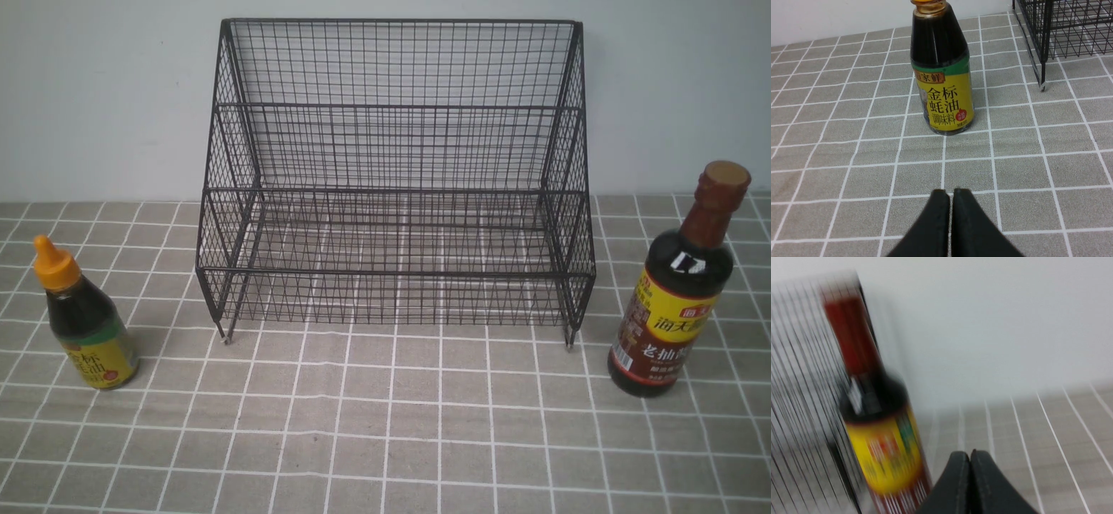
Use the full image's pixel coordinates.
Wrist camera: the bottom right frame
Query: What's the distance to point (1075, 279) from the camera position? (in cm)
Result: The depth is 52.8 centimetres.
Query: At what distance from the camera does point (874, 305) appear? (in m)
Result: Maybe 0.554 metres.
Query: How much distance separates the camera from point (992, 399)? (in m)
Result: About 0.556 metres from the camera.
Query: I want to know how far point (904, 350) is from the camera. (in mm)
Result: Around 594 millimetres.
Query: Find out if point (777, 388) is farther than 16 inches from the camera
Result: yes
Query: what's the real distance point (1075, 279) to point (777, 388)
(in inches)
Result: It comes to 21.9 inches.
